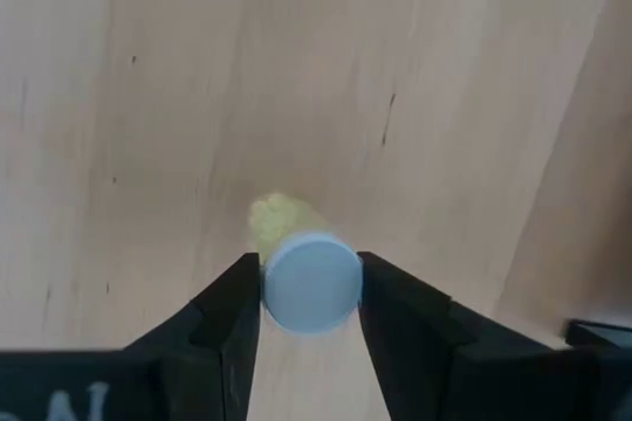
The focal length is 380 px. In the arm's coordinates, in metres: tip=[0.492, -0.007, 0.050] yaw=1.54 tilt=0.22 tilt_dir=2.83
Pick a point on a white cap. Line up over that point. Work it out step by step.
White cap: pixel (308, 281)
Spot straight below the gripper: (310, 272)
Gap right in the image ~ -0.003 m
Gap up in the image ~ 0.003 m
Image right, in the arm's axes = (cos(yaw), sin(yaw)) = (cos(1.54), sin(1.54)) = (0.031, 1.000)
Image up, in the arm's axes = (-sin(yaw), cos(yaw)) = (-1.000, 0.031)
Move = gap right * image right + gap up * image up = -0.003 * (0.031, 1.000) + 0.003 * (-1.000, 0.031) = (-0.003, -0.003) m
Target = tip + move = (0.492, -0.007) + (-0.003, -0.003) = (0.489, -0.010) m
Distance to move = sqrt((-0.003)**2 + (-0.003)**2) = 0.004 m
Lined up before the move (within 0.02 m)? 0.004 < 0.02, so yes
